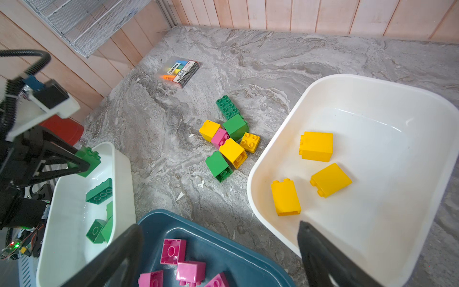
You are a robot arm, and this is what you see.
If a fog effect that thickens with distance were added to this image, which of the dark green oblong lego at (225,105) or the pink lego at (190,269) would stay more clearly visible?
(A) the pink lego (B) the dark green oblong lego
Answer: A
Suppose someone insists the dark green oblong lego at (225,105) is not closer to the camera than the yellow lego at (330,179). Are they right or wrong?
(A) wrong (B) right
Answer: B
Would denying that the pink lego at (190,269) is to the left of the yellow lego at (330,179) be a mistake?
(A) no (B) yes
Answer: B
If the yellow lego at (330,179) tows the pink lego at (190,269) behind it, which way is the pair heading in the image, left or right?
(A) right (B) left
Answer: A
